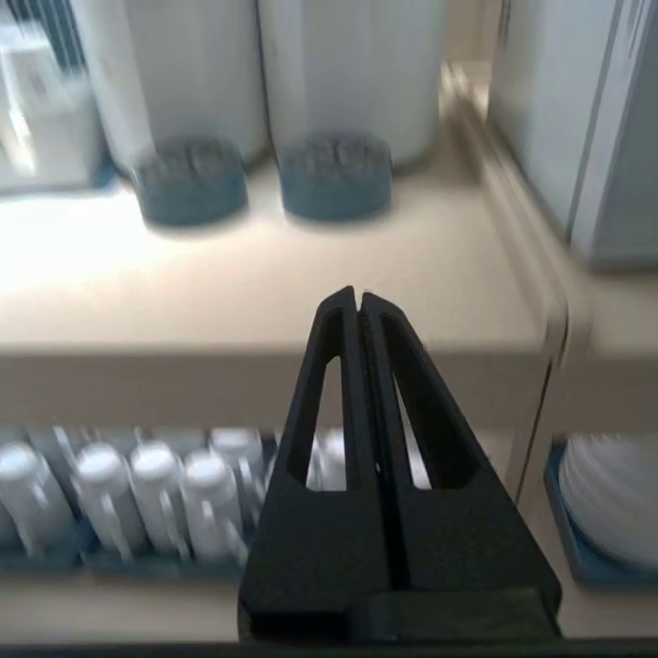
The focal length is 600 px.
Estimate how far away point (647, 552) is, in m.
0.779
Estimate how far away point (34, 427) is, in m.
0.527
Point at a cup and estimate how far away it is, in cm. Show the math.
Location: (100, 476)
Edge pixels: (91, 444), (124, 560)
Apparent size = √((124 - 91)² + (560 - 444)²) = 121 px
Real size ≈ 17.6 cm
Distance = focal length · real size / apparent size = 600 · 17.6 / 121 = 87.3 cm
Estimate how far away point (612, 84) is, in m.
0.444
